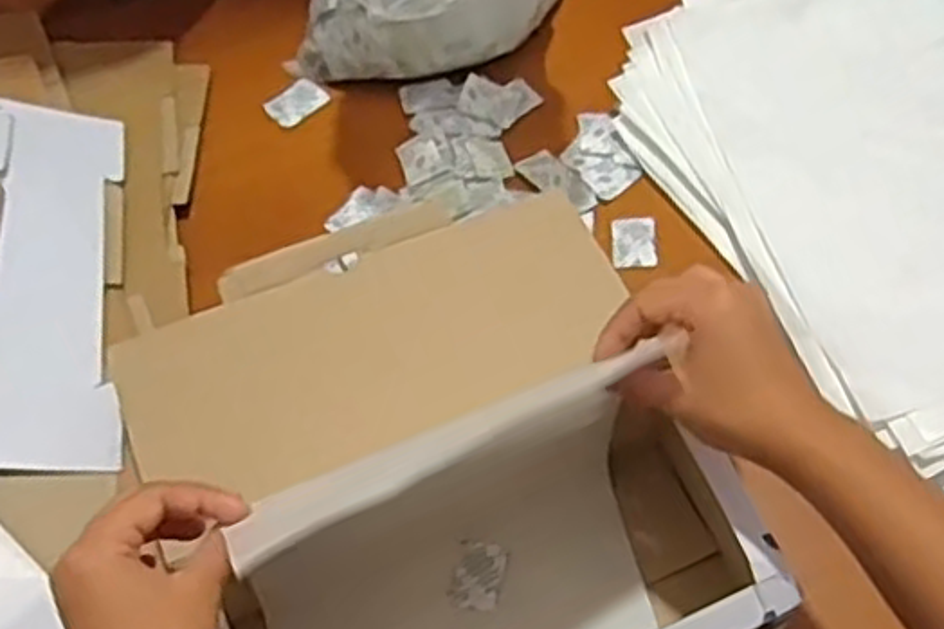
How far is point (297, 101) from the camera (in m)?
0.763
